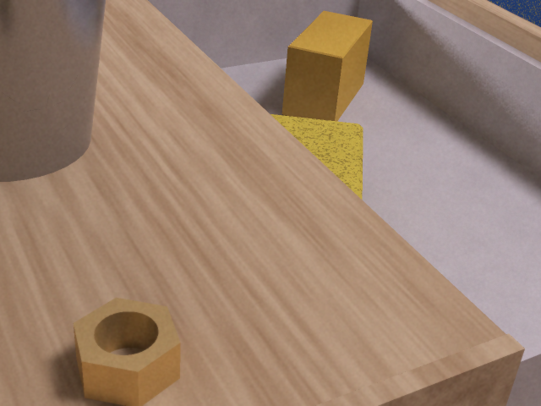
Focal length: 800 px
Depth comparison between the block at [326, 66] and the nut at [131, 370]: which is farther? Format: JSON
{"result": "block"}

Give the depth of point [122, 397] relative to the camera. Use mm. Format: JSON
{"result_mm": 208}

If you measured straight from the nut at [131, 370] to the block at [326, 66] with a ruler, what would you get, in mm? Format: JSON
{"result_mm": 345}

